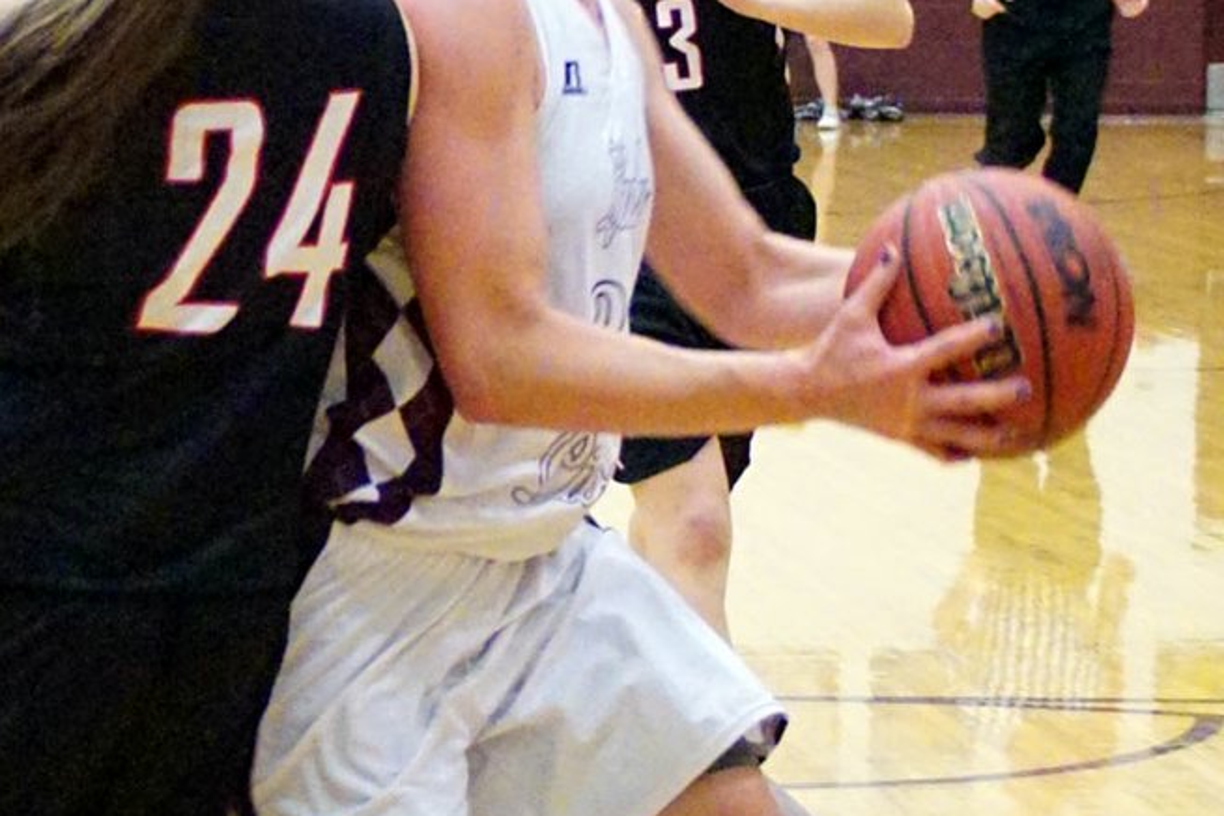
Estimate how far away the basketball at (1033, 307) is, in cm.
260.2
